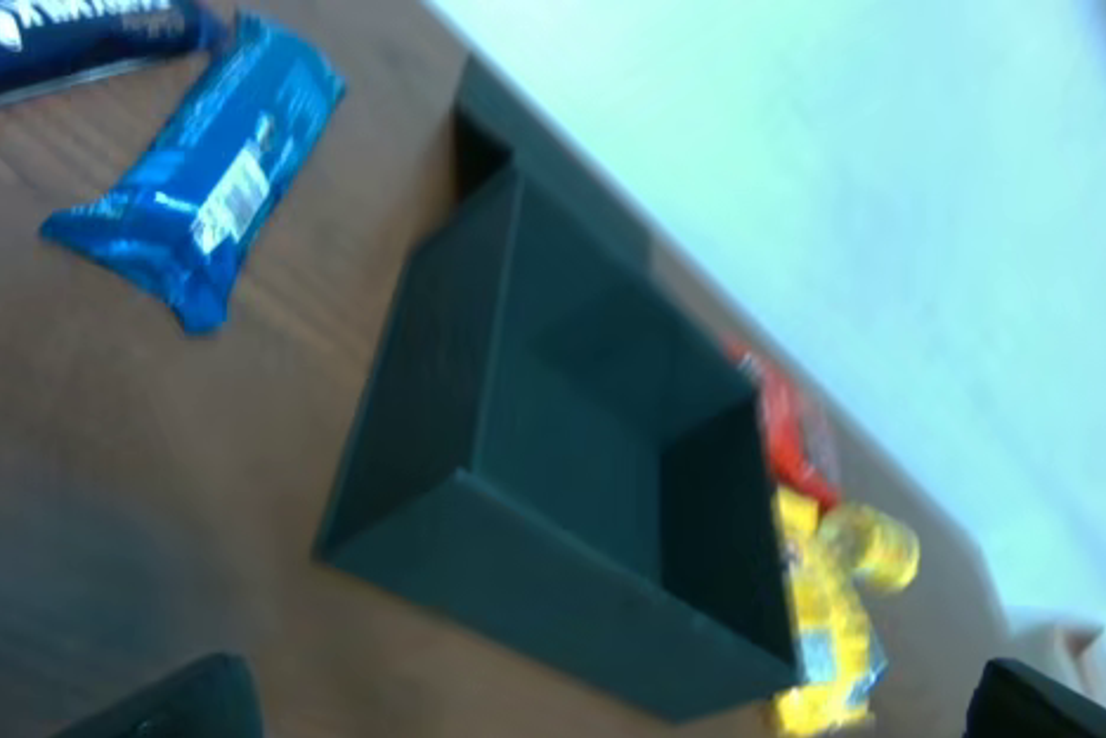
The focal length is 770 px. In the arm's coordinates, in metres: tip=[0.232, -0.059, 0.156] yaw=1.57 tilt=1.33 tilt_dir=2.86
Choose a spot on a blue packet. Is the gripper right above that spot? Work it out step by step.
Blue packet: pixel (171, 225)
Where the gripper would land: below the picture
Gap right in the picture ≈ -0.061 m
Gap up in the picture ≈ 0.167 m
Picture right, in the arm's axes = (cos(yaw), sin(yaw)) = (cos(1.57), sin(1.57)) = (0.001, 1.000)
Picture up, in the arm's axes = (-sin(yaw), cos(yaw)) = (-1.000, 0.001)
Move = gap right · picture right + gap up · picture up = -0.061 · (0.001, 1.000) + 0.167 · (-1.000, 0.001) = (-0.167, -0.061) m
New position = tip + move = (0.232, -0.059) + (-0.167, -0.061) = (0.065, -0.120) m
Length of the move = √((-0.167)² + (-0.061)²) = 0.178 m
Lined up (within 0.02 m)? 0.178 ≥ 0.02, so no
